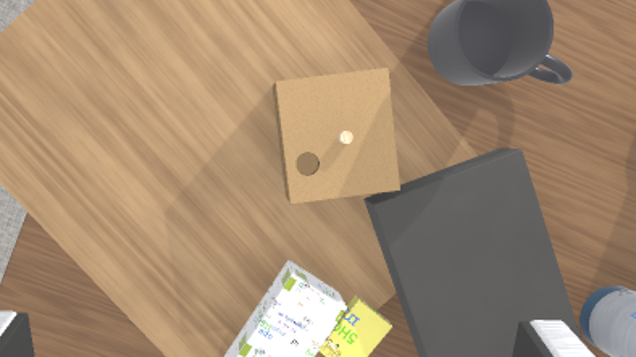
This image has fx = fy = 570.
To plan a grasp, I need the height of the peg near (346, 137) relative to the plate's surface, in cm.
1 centimetre
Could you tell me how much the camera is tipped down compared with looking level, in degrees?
81 degrees
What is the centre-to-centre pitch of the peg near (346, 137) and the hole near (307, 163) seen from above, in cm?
4 centimetres
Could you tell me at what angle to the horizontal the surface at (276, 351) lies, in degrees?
0 degrees
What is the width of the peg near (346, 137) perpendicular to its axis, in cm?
1 centimetre
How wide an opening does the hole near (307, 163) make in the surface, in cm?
2 centimetres
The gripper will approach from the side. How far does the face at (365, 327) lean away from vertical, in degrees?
90 degrees
